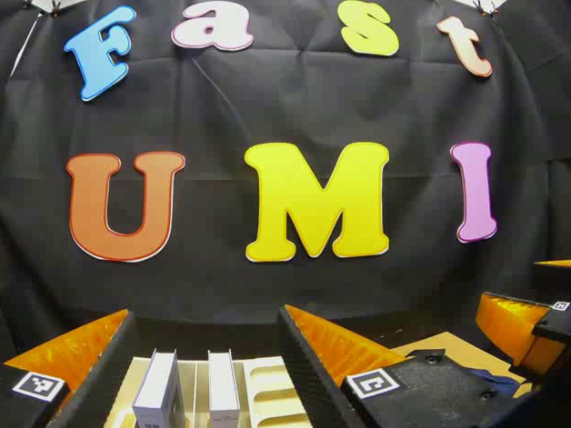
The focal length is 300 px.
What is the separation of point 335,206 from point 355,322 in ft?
1.07

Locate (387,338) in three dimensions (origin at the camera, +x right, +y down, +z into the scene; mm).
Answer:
(300, 382, 692)

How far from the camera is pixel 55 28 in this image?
1.548ft

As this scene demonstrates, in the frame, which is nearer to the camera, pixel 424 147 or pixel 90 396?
pixel 90 396

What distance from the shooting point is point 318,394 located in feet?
0.28

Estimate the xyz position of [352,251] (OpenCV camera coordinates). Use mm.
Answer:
(153, 95, 637)

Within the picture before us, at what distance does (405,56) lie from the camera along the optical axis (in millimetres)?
630

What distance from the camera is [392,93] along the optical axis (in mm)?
634

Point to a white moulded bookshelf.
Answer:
(272, 413)

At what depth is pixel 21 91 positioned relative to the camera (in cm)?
44.3

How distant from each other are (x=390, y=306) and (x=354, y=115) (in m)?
0.53

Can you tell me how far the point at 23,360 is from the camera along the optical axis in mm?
62

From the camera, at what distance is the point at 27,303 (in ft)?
1.60

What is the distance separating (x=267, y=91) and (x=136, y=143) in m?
0.32

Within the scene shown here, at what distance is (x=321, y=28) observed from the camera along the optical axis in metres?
0.60

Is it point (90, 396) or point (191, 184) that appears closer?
point (90, 396)

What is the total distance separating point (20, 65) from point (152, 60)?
1.370ft

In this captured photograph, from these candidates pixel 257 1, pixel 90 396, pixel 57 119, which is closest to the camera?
pixel 90 396
